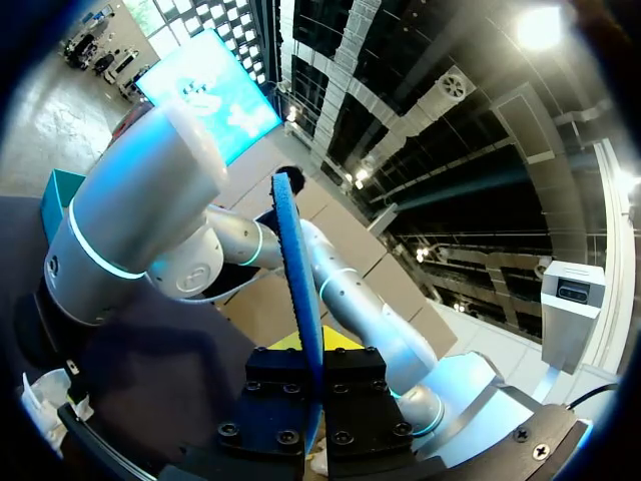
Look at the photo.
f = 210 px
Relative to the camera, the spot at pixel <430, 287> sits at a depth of 8.28 m.
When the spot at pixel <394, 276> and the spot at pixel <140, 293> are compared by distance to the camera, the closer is the spot at pixel <140, 293>.
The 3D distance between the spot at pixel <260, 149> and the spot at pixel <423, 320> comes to 2.75 m.
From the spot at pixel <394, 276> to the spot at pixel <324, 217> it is 0.94 m.
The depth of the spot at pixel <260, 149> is 2.35 m.
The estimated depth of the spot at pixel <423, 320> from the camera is 2.05 m.
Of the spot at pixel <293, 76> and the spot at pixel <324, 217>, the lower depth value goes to the spot at pixel <324, 217>.
